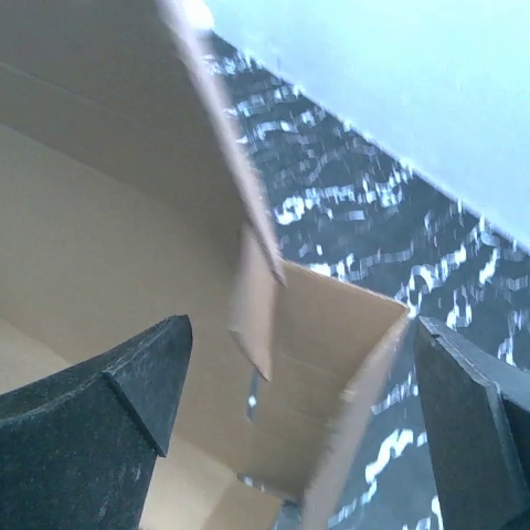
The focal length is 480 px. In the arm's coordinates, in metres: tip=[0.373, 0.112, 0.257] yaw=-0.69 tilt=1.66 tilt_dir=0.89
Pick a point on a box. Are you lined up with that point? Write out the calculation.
Box: at (29, 276)
Spot straight below the gripper: below the image
Gap right in the image: about -0.167 m
Gap up in the image: about 0.137 m
Image right, in the arm's axes = (cos(yaw), sin(yaw)) = (cos(-0.69), sin(-0.69)) = (0.771, -0.637)
Image up, in the arm's axes = (-sin(yaw), cos(yaw)) = (0.637, 0.771)
Move = gap right * image right + gap up * image up = -0.167 * (0.771, -0.637) + 0.137 * (0.637, 0.771) = (-0.041, 0.212) m
New position = tip + move = (0.373, 0.112) + (-0.041, 0.212) = (0.332, 0.324) m
Length of the move = sqrt((-0.041)^2 + 0.212^2) = 0.216 m
Lined up (within 0.02 m)? 0.216 >= 0.02, so no
